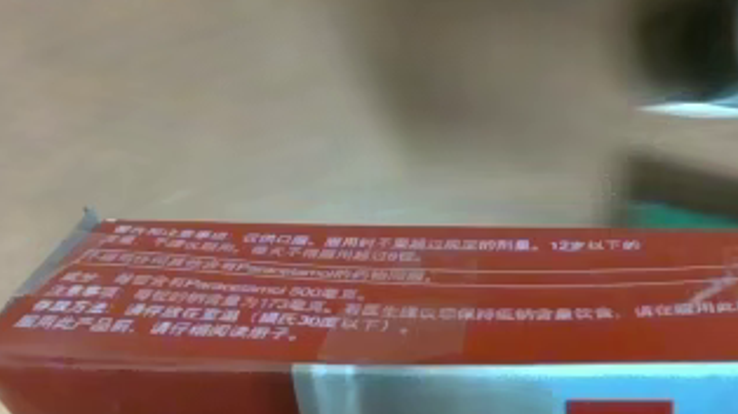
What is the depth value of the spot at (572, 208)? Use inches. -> 10.1 in, roughly.
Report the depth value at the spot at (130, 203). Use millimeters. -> Its depth is about 271 mm.
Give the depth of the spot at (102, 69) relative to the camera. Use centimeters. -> I'd say 26.8 cm.
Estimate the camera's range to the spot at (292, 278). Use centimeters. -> I'd say 7.0 cm.
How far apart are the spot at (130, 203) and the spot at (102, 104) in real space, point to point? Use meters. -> About 0.033 m, straight-line.
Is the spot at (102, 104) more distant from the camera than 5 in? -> yes
